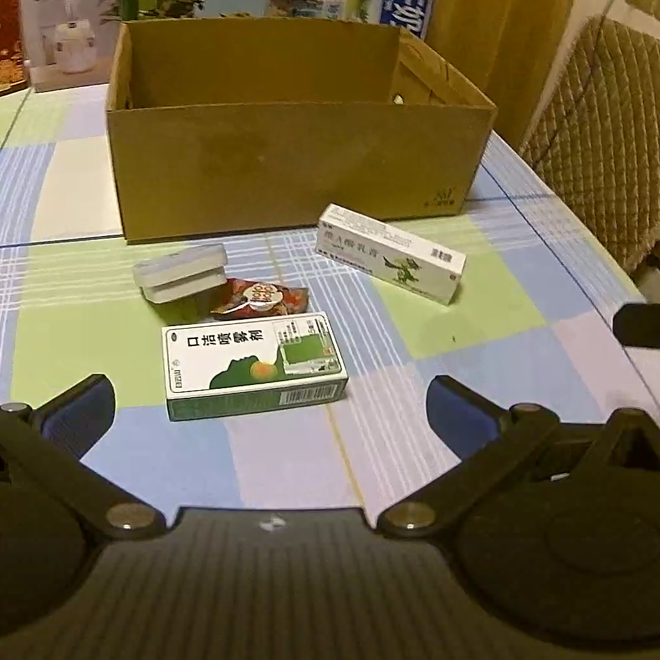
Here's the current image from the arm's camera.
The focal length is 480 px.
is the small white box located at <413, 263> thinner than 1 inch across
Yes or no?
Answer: No.
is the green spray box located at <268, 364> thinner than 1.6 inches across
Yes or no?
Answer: No.
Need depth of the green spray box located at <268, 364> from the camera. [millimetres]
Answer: 291 millimetres.
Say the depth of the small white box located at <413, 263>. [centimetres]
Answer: 37 centimetres.
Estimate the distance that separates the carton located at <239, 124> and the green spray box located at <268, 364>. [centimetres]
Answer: 17 centimetres.
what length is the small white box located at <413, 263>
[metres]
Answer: 0.12 metres.
